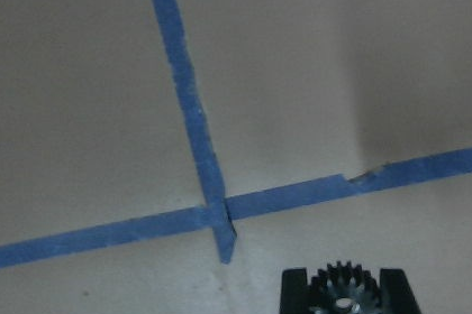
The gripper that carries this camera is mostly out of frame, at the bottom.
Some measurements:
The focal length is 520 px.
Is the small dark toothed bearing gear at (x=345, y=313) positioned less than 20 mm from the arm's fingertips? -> yes
